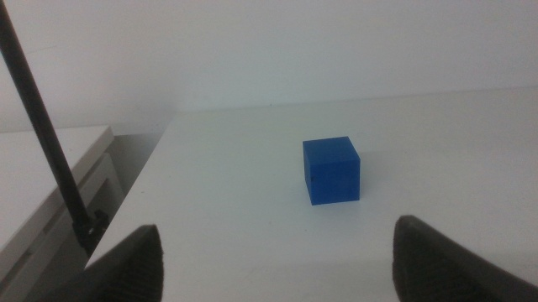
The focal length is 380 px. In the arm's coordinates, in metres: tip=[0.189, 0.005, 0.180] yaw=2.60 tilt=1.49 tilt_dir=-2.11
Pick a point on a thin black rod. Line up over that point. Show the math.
Thin black rod: pixel (41, 126)
Where the gripper would land: below the picture
Offset right in the picture: about -0.269 m
Offset up in the picture: about 0.314 m
Picture right, in the arm's axes = (cos(yaw), sin(yaw)) = (cos(2.60), sin(2.60)) = (-0.857, 0.516)
Picture up, in the arm's axes = (-sin(yaw), cos(yaw)) = (-0.516, -0.857)
Move = offset right * picture right + offset up * picture up = -0.269 * (-0.857, 0.516) + 0.314 * (-0.516, -0.857) = (0.069, -0.408) m
New position = tip + move = (0.189, 0.005) + (0.069, -0.408) = (0.258, -0.403) m
Length of the move = sqrt(0.069^2 + (-0.408)^2) = 0.414 m
Lined up before moving (within 0.02 m)? 0.414 >= 0.02, so no
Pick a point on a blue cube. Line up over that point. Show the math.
Blue cube: pixel (332, 171)
Where the gripper would land: below the picture
Offset right in the picture: about 0.049 m
Offset up in the picture: about 0.235 m
Picture right, in the arm's axes = (cos(yaw), sin(yaw)) = (cos(2.60), sin(2.60)) = (-0.857, 0.516)
Picture up, in the arm's axes = (-sin(yaw), cos(yaw)) = (-0.516, -0.857)
Move = offset right * picture right + offset up * picture up = 0.049 * (-0.857, 0.516) + 0.235 * (-0.516, -0.857) = (-0.163, -0.176) m
New position = tip + move = (0.189, 0.005) + (-0.163, -0.176) = (0.026, -0.171) m
Length of the move = sqrt((-0.163)^2 + (-0.176)^2) = 0.240 m
Lined up before moving (within 0.02 m)? 0.240 >= 0.02, so no
